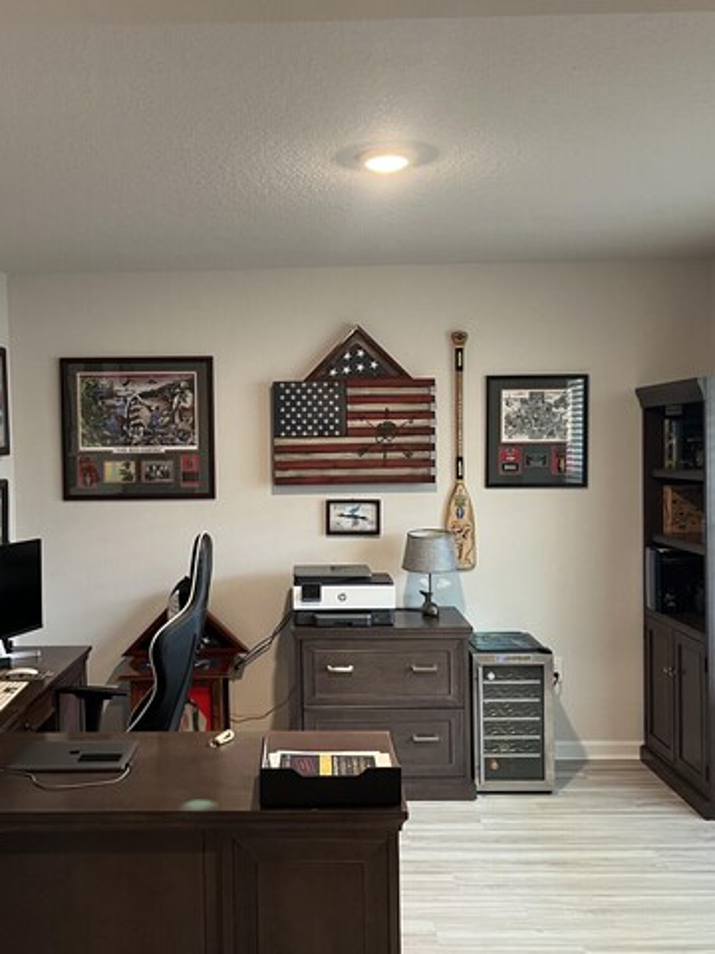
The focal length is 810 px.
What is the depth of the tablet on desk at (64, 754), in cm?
232.8
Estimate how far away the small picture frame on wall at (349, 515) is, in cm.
428.9
